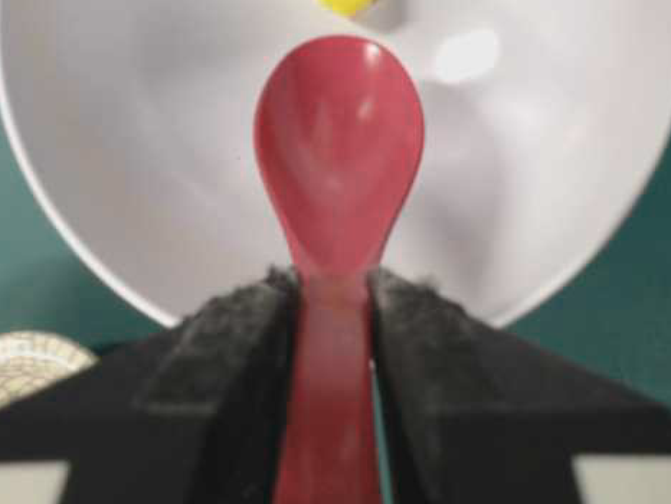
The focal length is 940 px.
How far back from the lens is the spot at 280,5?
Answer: 257 millimetres
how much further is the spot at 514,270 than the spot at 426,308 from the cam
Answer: 90 millimetres
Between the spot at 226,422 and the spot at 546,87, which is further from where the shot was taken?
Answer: The spot at 546,87
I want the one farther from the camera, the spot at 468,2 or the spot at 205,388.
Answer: The spot at 468,2
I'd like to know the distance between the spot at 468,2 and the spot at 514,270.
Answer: 80 millimetres
